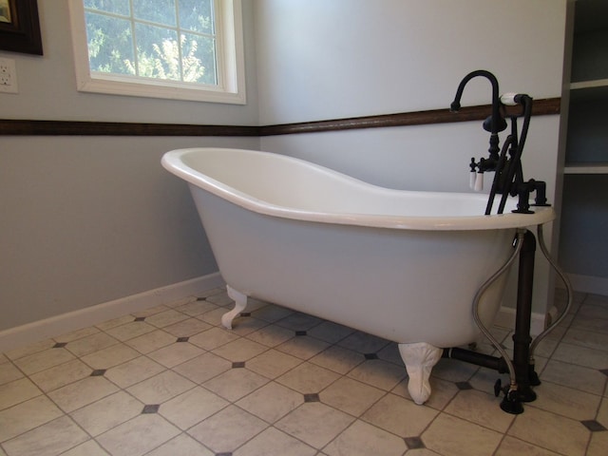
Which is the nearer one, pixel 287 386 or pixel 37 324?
pixel 287 386

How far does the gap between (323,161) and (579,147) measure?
1.29 metres

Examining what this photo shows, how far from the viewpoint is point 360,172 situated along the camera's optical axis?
223 centimetres

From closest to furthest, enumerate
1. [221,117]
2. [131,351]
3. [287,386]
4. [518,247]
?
[518,247] → [287,386] → [131,351] → [221,117]

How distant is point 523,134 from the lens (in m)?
1.15

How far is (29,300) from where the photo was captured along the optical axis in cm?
180

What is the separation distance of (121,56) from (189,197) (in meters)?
0.77

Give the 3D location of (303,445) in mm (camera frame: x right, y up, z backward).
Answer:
(-1, -584, -1144)

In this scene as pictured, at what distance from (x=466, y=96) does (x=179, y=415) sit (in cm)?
166

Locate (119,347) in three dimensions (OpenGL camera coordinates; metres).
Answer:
(-0.76, -0.49, -1.75)

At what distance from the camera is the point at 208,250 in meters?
2.44

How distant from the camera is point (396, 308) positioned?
1306 millimetres

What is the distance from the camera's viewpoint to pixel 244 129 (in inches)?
103

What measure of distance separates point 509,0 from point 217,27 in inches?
62.2

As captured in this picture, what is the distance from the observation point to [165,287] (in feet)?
7.39

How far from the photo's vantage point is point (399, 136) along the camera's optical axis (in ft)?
6.74

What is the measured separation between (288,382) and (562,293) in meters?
1.59

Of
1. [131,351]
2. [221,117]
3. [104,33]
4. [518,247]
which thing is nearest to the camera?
[518,247]

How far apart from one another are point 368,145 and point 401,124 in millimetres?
215

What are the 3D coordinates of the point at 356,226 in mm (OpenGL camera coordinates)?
(157, 4, -1267)

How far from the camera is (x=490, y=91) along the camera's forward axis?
69.7 inches

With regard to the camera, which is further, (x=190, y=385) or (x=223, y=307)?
(x=223, y=307)

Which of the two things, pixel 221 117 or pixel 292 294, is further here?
pixel 221 117
